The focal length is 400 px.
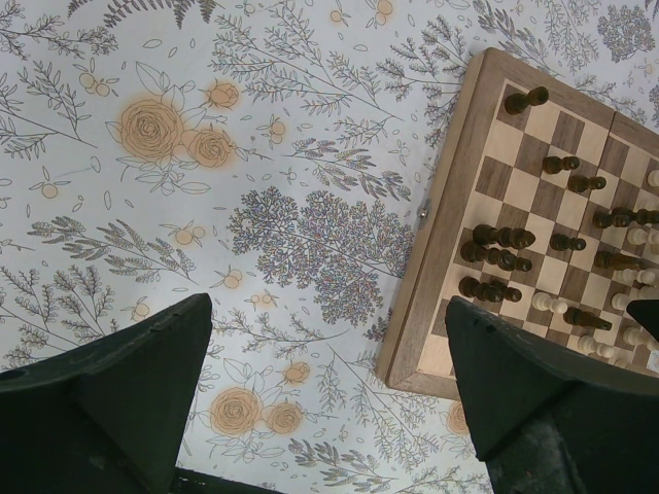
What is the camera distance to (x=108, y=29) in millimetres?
263

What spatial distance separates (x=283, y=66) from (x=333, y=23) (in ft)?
0.172

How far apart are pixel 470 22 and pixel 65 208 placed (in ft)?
1.142

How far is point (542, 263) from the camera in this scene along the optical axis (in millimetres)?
356

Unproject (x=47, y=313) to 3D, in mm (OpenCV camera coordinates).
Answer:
(-193, 43, 271)

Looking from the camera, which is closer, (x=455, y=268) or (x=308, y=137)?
(x=308, y=137)

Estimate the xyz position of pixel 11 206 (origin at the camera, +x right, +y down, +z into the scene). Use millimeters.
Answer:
(-208, -29, 258)

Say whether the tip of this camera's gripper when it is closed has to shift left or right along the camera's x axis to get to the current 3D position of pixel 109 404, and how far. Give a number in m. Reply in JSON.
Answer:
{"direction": "left", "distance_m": 0.043}

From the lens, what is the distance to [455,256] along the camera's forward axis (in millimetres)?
330

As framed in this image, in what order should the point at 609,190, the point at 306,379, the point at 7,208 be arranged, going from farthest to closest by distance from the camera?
the point at 609,190, the point at 306,379, the point at 7,208

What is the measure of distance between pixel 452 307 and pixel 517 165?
0.807 feet

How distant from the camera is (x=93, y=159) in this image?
0.269 metres

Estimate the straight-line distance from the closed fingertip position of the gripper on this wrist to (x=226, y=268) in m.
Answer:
0.171

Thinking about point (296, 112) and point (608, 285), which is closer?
point (296, 112)

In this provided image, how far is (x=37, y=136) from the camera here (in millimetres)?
258

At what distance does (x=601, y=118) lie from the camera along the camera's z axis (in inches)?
14.10

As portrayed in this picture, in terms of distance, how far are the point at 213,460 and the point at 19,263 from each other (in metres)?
0.201

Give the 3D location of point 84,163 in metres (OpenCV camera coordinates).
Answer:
(-0.166, -0.059, 0.268)

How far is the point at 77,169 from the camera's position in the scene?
267mm

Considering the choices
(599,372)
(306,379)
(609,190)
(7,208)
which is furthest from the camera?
(609,190)

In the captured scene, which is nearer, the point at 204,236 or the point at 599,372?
the point at 599,372

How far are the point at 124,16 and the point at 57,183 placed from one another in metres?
0.120

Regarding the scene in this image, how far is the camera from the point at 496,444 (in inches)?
4.02

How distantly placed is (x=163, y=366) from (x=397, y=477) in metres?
0.332

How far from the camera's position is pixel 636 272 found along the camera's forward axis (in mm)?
389

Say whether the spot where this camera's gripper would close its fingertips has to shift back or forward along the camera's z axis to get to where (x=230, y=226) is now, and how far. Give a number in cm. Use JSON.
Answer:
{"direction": "forward", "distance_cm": 15.0}

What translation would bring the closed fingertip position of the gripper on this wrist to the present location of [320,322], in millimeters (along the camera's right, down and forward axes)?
(-6, 39, 179)
